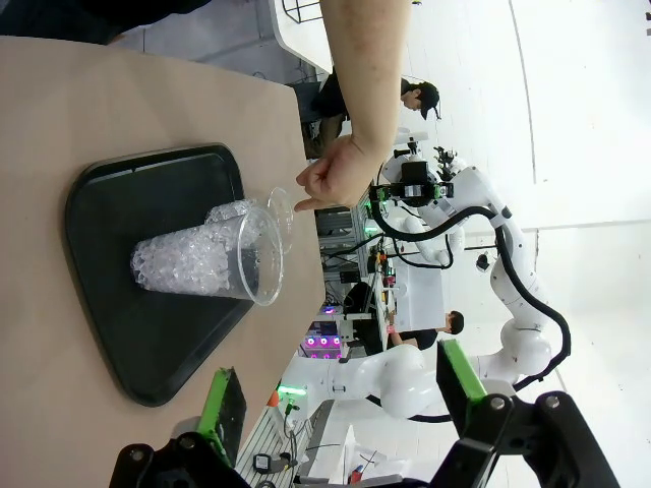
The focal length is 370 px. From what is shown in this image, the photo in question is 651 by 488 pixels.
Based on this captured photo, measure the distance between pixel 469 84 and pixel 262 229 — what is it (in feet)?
12.91

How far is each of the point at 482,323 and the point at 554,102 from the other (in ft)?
9.13

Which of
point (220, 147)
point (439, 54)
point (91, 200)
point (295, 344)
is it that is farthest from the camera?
point (439, 54)

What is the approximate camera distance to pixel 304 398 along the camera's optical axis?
0.93m

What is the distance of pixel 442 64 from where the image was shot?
344.9 centimetres

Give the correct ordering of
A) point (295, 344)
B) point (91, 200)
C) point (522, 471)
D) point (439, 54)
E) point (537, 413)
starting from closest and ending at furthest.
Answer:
point (537, 413), point (91, 200), point (295, 344), point (522, 471), point (439, 54)

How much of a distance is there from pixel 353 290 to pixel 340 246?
1.798 ft

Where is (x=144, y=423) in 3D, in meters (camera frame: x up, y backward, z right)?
(-0.180, -0.350, -0.215)

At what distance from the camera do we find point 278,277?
14.63 inches

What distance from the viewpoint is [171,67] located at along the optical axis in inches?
15.88

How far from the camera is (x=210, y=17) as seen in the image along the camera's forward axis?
1963mm

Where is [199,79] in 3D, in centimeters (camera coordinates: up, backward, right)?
(27.4, -47.1, -20.0)

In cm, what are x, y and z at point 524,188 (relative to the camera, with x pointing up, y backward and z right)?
(84.3, -365.0, 210.8)

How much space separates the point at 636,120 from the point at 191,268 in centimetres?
478.3

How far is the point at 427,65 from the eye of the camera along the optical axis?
11.481 ft

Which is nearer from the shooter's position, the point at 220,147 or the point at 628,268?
the point at 220,147

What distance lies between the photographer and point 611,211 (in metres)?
3.41

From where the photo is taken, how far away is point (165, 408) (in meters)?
0.39

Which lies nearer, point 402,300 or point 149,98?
point 149,98

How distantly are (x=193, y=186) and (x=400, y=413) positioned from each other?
2.265 feet

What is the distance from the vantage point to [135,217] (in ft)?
1.18

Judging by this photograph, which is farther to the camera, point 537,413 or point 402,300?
point 402,300

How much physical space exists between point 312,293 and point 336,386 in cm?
25.5
